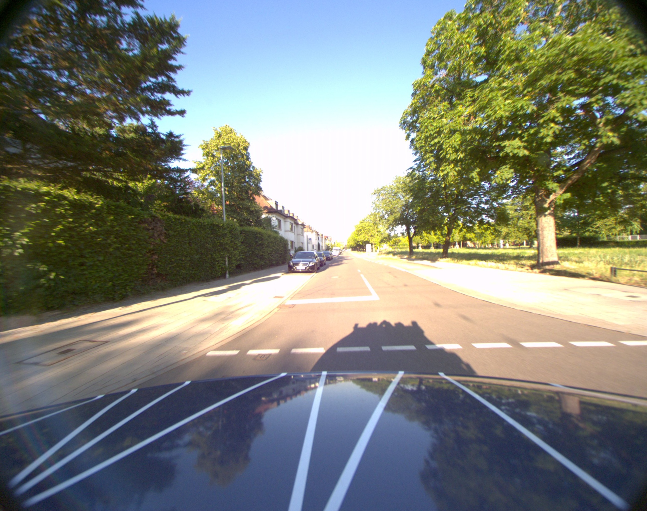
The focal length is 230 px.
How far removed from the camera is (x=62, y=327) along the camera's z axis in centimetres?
504

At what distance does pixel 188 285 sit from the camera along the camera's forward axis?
371 inches

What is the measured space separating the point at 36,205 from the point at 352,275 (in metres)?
12.1

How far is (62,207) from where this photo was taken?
4926 millimetres

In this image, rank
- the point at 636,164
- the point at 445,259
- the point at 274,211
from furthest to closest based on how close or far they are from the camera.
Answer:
the point at 274,211
the point at 445,259
the point at 636,164

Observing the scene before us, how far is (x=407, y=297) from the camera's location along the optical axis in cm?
728

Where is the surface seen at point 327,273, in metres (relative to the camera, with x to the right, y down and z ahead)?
(0.17, 1.08, 16.13)

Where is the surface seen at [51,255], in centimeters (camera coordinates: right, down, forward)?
(-582, -5, 483)

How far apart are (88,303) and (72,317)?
0.43 meters

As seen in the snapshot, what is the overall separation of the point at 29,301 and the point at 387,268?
15.7 metres

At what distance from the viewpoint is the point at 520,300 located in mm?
6048

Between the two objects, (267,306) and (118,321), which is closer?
(118,321)

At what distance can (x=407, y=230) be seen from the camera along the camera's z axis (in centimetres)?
2979

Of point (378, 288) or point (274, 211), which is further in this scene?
point (274, 211)

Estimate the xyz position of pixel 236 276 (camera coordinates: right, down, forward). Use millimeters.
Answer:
(-5218, 1092, 13367)

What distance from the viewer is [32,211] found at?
4.51 meters

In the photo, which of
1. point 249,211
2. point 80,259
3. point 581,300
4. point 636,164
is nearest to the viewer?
point 80,259

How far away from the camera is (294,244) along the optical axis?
130ft

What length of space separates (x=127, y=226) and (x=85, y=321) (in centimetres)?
268

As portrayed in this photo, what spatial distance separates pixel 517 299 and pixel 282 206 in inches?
1402

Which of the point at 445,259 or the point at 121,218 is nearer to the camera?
the point at 121,218

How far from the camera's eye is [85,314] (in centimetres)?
577

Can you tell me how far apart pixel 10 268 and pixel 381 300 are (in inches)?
333
